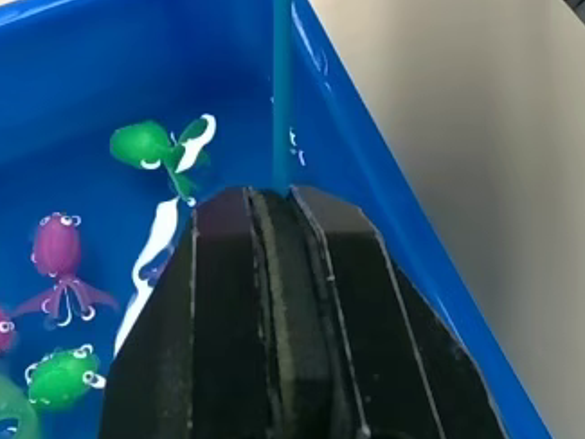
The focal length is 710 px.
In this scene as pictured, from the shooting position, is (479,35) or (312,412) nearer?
(312,412)

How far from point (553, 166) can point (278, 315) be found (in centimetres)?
24.5

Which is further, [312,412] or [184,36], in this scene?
[184,36]

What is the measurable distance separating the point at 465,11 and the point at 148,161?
17.0 cm

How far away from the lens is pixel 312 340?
6.4cm

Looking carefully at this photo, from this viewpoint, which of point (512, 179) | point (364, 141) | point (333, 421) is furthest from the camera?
point (512, 179)

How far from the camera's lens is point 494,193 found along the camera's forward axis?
280mm

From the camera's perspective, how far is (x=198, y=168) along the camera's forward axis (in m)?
0.250

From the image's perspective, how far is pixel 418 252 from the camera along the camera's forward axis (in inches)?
6.91

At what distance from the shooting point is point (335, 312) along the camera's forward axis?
0.065 meters

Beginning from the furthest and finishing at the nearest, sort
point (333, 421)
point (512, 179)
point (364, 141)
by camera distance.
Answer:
point (512, 179) > point (364, 141) > point (333, 421)

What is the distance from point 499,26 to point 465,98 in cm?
4.4

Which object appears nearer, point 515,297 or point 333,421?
point 333,421

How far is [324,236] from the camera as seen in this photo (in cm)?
7.1

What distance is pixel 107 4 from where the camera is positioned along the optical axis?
0.221 meters

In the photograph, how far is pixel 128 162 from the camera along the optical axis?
24.7 centimetres

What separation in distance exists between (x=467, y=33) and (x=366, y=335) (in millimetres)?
281

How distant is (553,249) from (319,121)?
0.373 feet

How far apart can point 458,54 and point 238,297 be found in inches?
10.69

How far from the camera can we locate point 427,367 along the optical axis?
0.207 feet

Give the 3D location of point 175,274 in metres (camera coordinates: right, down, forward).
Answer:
(-0.012, 0.005, 0.070)

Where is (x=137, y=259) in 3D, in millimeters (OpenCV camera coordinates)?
(-53, 13, 237)

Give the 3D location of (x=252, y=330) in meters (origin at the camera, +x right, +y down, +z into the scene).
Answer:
(-0.004, 0.010, 0.064)
